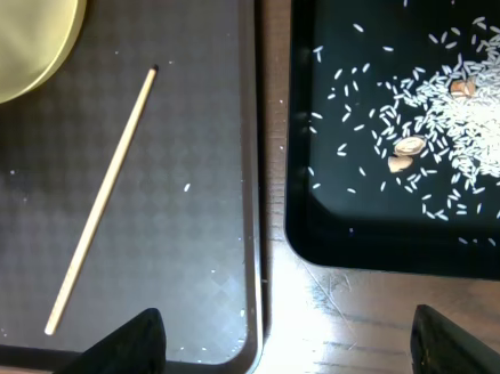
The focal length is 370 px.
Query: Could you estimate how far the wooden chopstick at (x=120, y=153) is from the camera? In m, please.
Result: 0.277 m
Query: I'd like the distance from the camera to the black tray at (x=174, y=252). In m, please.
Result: 0.285 m
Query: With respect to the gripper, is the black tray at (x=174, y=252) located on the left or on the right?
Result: Left
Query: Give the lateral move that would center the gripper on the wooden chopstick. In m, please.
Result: 0.121 m left
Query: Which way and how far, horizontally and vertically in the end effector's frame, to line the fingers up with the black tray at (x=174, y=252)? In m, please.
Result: 0.083 m left, then 0.082 m down
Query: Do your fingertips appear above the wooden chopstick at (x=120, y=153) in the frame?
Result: No
